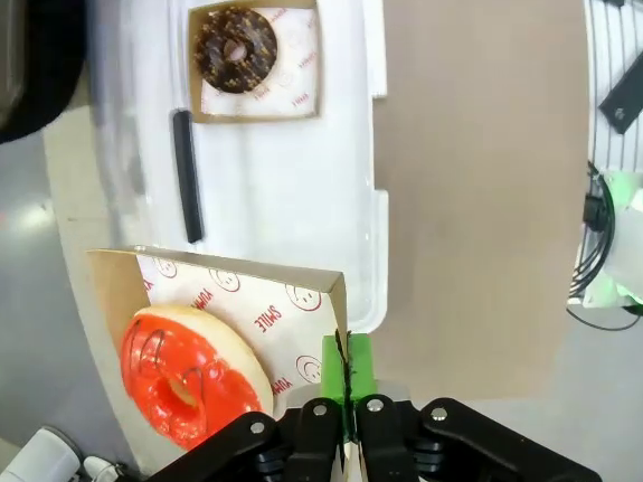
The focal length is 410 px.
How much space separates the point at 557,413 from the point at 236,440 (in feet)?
4.613

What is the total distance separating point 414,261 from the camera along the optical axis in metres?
0.475

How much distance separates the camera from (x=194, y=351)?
155 mm

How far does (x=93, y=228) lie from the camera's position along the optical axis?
20.29 inches

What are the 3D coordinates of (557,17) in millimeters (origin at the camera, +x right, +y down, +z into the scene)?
(267, -252, 353)

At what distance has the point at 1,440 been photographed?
2.438 meters

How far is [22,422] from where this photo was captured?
2.213 meters

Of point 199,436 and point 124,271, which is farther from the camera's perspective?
point 124,271

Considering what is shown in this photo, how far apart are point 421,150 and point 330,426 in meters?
0.380

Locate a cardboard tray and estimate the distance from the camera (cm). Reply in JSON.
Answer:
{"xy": [291, 305], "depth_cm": 15.6}

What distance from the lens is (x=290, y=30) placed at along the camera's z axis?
0.386 metres

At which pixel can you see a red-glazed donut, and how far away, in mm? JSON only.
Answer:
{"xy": [183, 366], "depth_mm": 158}

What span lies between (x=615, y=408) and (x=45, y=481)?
3.065 metres

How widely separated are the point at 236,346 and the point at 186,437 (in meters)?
0.055

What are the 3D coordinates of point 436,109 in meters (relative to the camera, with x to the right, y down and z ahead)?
(0.125, -0.143, 0.413)

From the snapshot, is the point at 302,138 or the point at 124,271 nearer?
the point at 124,271

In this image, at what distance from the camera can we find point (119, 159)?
0.470m

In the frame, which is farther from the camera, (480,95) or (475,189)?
(475,189)

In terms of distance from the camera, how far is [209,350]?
0.154m
